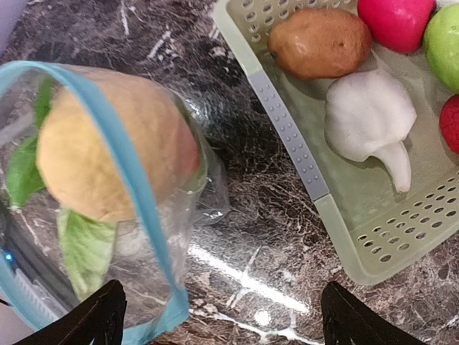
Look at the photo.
Prompt: Which way and how far, on each of its three axes, should the hand travel to reach the white bulb-shaped vegetable at (x=370, y=113)? Use cm. Answer in JSON. Use signs: + is right and up and forward.
Response: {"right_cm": 11.2, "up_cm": 5.9, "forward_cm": 10.3}

Prompt: Which is closest to the gripper fingers — the red apple at (x=396, y=21) or the brown potato at (x=320, y=42)? Answer in JSON.
Response: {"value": "brown potato"}

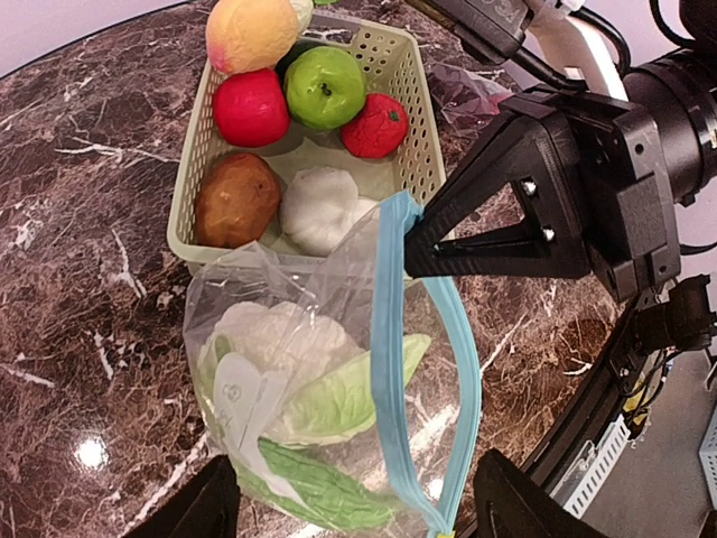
Prompt: Which way and how far, on each of its three axes, should the hand travel to reach the red apple at (x=252, y=118)? Use cm. Answer in JSON. Use signs: + is right and up and forward.
Response: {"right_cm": -8.5, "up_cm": 8.2, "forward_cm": 26.3}

